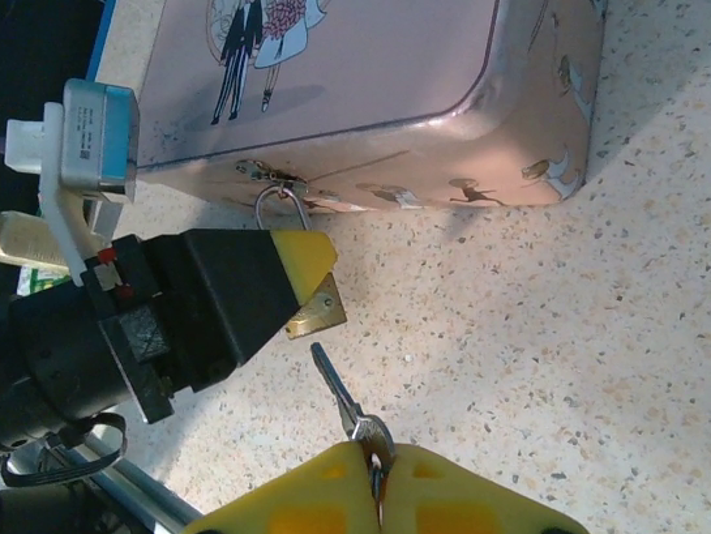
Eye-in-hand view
Q1. camera to point (256, 276) distance pls
[a] 4 inches
[b] 38 inches
[c] 18 inches
[d] 8 inches
A1. d

Q2. What's the range from the camera to point (463, 492)?
[a] 5 inches
[b] 3 inches
[c] 8 inches
A2. b

Q3. What's the depth to point (334, 509)?
[a] 1 inch
[b] 3 inches
A3. b

Q4. farther from camera: point (355, 345) or point (506, 423)?
[a] point (355, 345)
[b] point (506, 423)
A4. a

Q5. Point (463, 492) to point (121, 464), how far?
[a] 9 inches
[b] 16 inches
A5. b

Q6. Which of point (568, 383) and point (121, 464) is the camera farther from?
[a] point (121, 464)
[b] point (568, 383)
A6. a

Q7. Point (355, 345) is how far from point (568, 383)?
[a] 10 inches
[b] 1 inch
[c] 2 inches
[d] 4 inches
A7. d

